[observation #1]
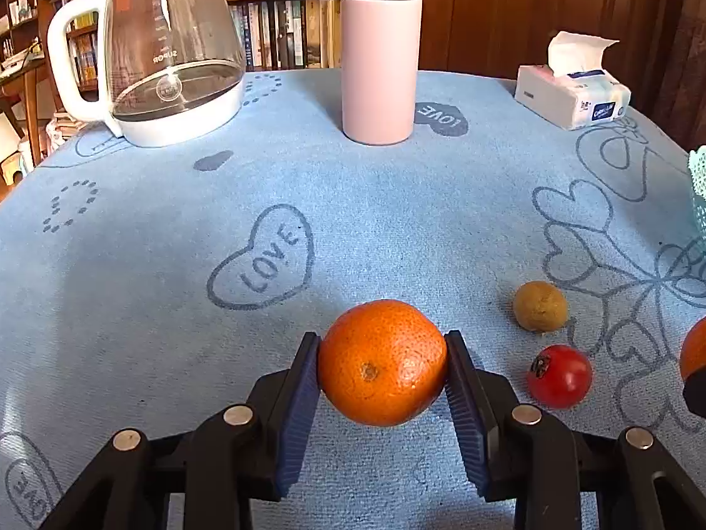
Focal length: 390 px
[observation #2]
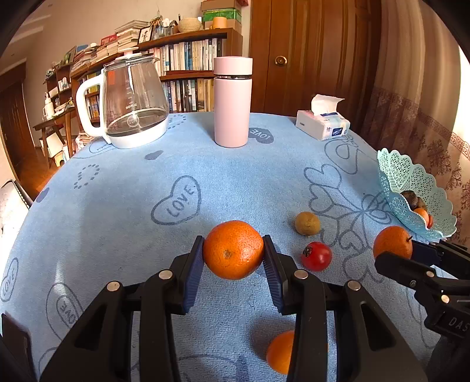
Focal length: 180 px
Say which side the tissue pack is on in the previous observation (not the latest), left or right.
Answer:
Right.
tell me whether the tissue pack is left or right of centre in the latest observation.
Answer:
Right.
